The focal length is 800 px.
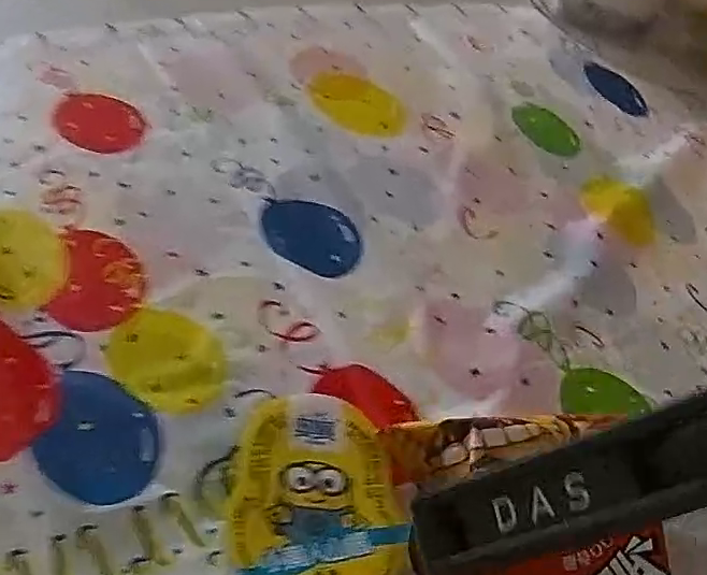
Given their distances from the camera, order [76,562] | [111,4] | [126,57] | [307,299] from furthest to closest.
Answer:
[111,4]
[126,57]
[307,299]
[76,562]

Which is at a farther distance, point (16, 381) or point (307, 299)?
point (307, 299)

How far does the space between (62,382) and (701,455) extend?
7.65 inches

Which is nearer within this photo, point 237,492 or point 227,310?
point 237,492

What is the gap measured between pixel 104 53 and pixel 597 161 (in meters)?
0.27

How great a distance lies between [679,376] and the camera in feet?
1.08

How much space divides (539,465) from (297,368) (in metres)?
0.13

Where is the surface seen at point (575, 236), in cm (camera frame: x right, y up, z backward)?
(10.6, 2.7, -37.5)

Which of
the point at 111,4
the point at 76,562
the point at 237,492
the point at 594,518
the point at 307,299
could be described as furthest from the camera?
the point at 111,4

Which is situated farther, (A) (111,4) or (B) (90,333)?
(A) (111,4)

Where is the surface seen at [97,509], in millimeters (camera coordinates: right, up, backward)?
(-75, -65, -222)

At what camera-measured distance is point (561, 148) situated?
0.43 metres

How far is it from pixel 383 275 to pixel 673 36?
1.251ft

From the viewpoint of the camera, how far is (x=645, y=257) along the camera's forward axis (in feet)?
1.25

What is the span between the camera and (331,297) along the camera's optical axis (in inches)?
12.07

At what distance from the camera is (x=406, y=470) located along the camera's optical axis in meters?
0.24

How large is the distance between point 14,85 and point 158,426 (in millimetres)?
210

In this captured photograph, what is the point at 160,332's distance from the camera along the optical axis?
275 mm

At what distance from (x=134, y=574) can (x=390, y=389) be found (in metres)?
0.11

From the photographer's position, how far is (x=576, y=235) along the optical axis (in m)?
0.38

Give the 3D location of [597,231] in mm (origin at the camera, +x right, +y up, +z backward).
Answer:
(120, 30, -380)

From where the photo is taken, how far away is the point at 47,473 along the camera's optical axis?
22.6cm

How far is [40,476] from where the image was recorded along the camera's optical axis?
0.737 ft
